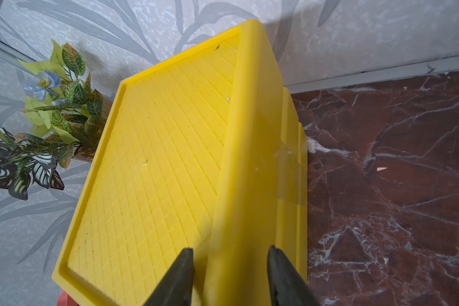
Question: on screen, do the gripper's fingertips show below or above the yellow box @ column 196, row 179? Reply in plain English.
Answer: The gripper's fingertips appear below the yellow box @ column 196, row 179 in the image.

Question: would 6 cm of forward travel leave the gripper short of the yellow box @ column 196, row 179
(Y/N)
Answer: N

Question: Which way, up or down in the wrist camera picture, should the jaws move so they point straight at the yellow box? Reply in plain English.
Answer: Up from the camera's view.

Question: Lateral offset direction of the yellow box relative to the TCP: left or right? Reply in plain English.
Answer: Looks like left.

